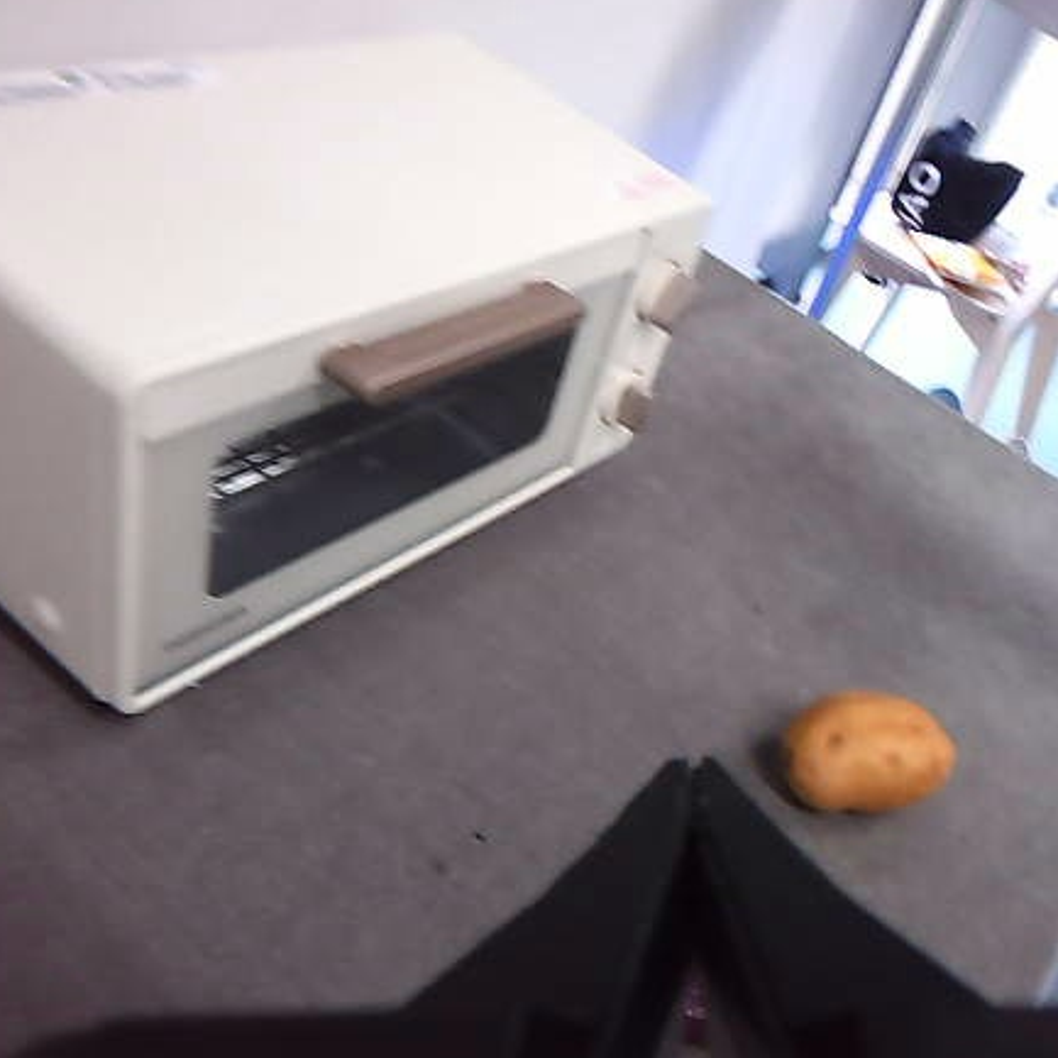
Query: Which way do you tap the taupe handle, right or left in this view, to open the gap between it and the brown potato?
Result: left
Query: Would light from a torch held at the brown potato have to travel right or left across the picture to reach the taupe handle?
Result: left
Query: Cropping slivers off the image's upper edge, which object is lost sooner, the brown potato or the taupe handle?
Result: the taupe handle
